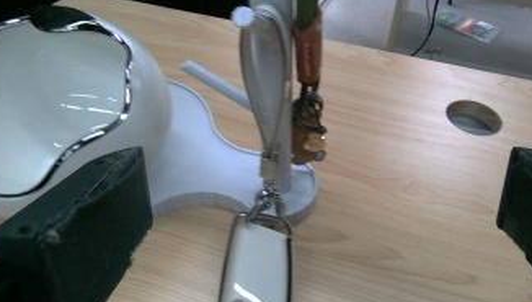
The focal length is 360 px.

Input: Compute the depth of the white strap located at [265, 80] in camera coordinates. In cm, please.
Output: 16.7 centimetres
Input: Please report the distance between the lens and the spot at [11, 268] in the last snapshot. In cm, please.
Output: 5.8 centimetres
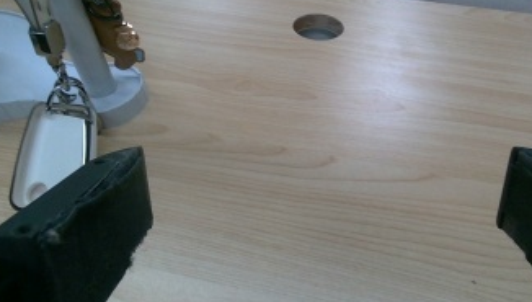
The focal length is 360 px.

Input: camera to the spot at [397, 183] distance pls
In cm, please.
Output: 21.6 centimetres
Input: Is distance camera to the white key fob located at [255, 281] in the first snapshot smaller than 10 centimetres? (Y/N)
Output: N
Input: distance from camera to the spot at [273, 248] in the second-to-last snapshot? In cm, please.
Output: 20.8 centimetres
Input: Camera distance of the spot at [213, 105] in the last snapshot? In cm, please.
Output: 26.8 centimetres
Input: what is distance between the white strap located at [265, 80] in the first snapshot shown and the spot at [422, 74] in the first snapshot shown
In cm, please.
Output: 25.9 centimetres
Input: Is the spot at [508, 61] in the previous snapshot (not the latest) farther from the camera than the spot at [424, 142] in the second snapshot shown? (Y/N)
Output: Y
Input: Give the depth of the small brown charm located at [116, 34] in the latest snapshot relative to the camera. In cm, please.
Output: 24.3 centimetres
